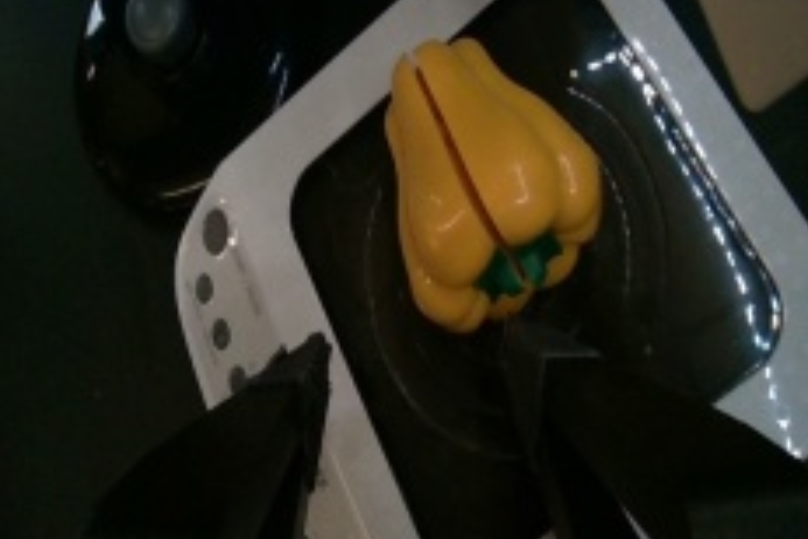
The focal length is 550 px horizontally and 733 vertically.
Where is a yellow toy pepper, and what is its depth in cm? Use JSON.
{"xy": [498, 197], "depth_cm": 12.5}
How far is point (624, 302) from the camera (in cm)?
15.7
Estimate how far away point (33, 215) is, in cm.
24.7
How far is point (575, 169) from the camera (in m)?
0.130
